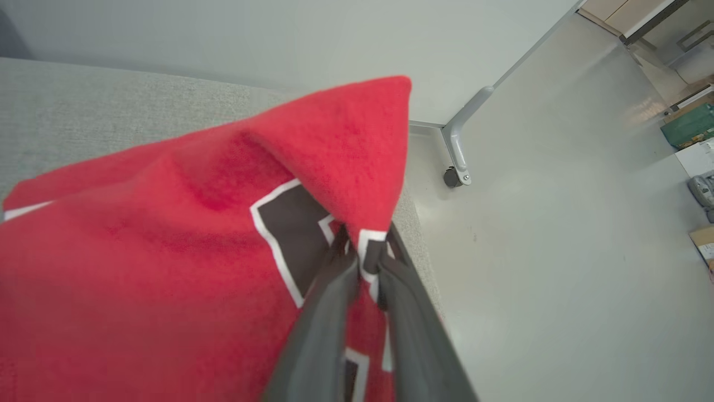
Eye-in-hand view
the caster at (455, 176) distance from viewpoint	31.3 inches
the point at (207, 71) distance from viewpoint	20.2 inches
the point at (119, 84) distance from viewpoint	8.8 inches
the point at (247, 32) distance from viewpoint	18.3 inches
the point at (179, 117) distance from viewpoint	9.0 inches
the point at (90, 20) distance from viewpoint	15.5 inches
